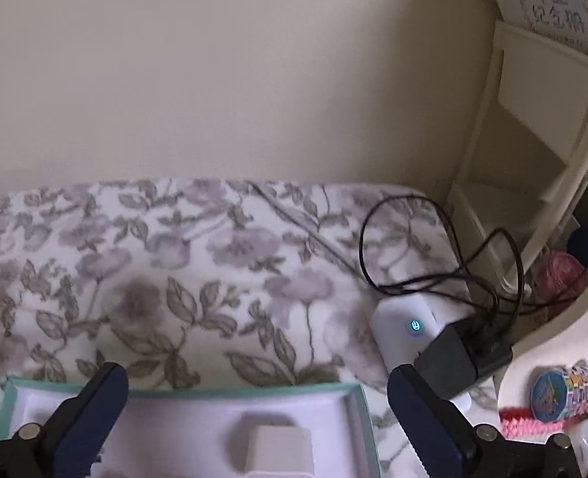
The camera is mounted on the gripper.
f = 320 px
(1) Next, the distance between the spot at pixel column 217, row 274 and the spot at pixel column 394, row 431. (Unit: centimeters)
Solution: 21.7
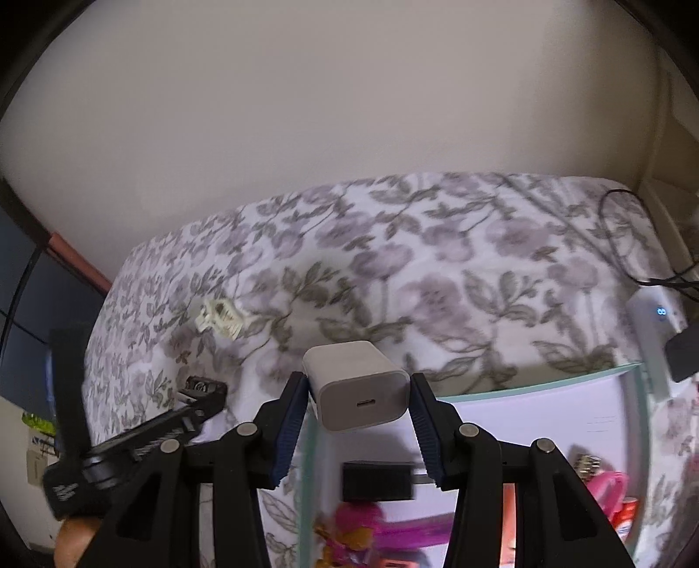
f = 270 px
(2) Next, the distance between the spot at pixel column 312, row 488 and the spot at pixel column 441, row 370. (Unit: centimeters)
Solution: 15.7
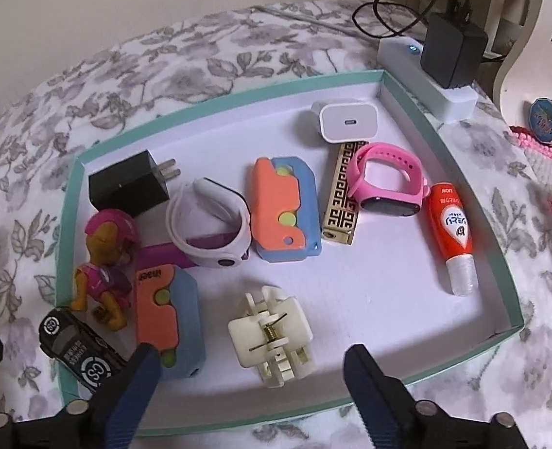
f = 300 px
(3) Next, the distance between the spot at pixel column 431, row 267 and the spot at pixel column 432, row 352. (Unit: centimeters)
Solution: 5.5
